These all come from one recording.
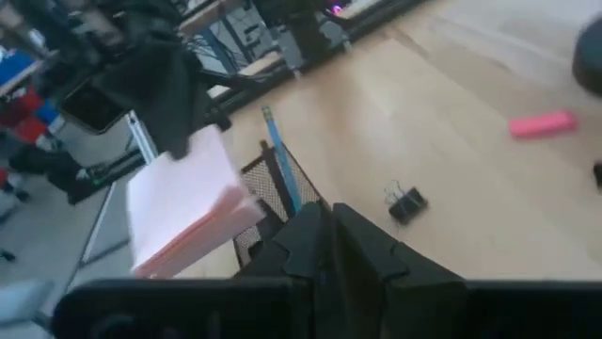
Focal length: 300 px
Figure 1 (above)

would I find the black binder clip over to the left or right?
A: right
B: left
A
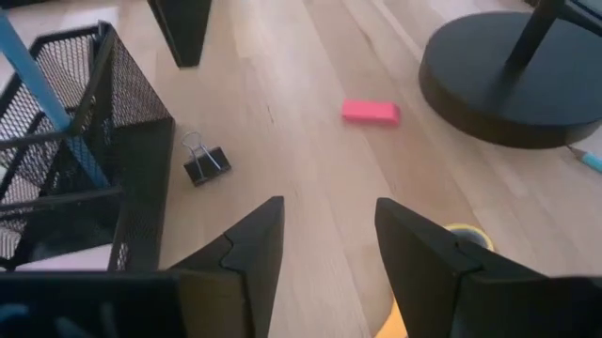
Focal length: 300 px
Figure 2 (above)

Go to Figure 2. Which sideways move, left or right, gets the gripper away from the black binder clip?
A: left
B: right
B
